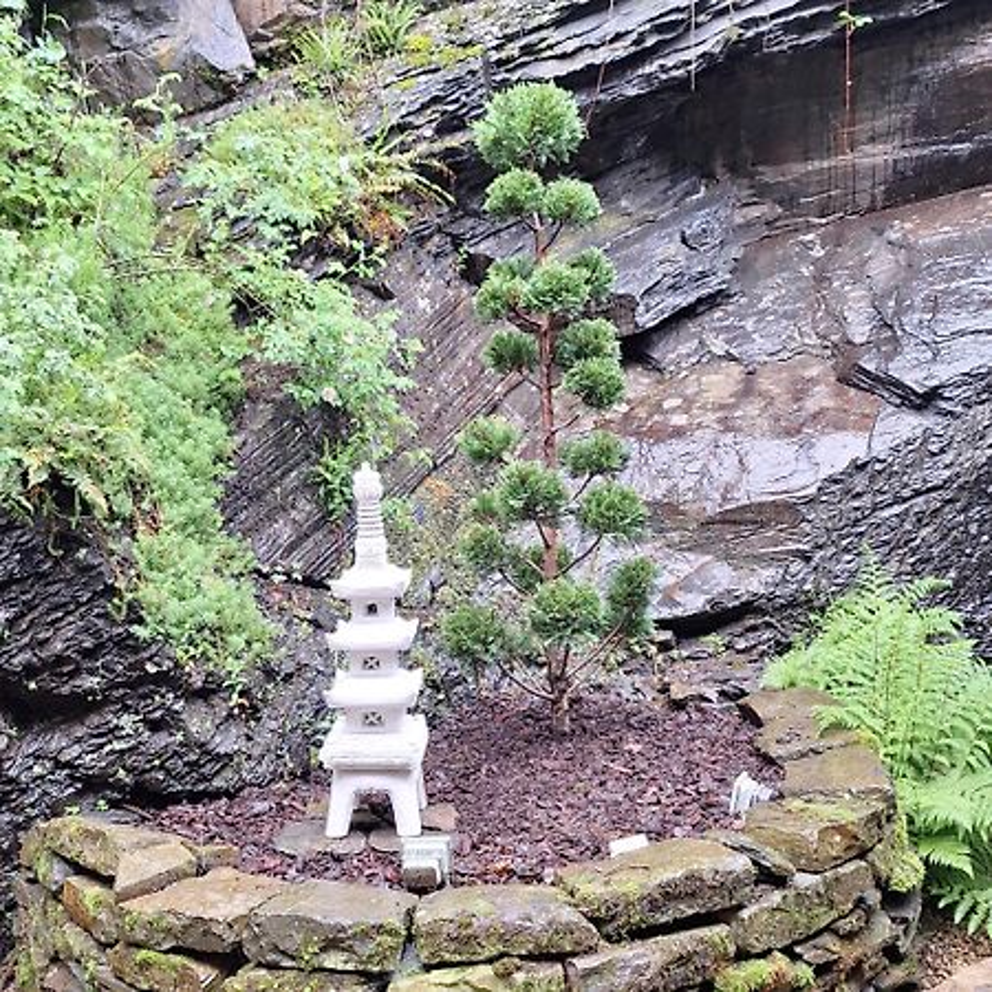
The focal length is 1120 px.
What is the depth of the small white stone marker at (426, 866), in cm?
323.0
